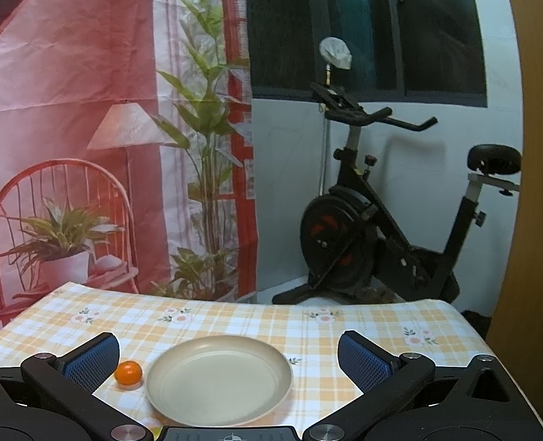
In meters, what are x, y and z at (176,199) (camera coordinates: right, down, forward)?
(-0.286, -0.068, 0.993)

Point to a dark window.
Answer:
[362, 16]

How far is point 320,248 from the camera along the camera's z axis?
63.96 inches

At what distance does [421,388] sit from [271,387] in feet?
1.252

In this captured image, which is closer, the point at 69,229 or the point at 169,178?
the point at 69,229

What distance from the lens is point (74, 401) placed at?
5.7 centimetres

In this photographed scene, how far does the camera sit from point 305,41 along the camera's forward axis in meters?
1.836

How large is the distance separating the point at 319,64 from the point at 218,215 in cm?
124.1

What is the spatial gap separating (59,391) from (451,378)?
0.101 m

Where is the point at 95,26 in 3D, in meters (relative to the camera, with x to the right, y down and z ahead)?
(-0.432, -0.526, 0.689)

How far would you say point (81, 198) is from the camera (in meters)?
0.756

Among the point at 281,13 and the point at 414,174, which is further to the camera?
the point at 281,13

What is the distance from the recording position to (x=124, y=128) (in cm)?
82.0

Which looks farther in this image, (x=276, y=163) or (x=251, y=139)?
(x=276, y=163)

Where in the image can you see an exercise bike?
[389,229]

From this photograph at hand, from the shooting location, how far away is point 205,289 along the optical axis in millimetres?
1124

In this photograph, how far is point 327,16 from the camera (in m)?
1.781

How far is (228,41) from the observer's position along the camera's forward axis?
1.034 metres

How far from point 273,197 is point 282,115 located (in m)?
0.425
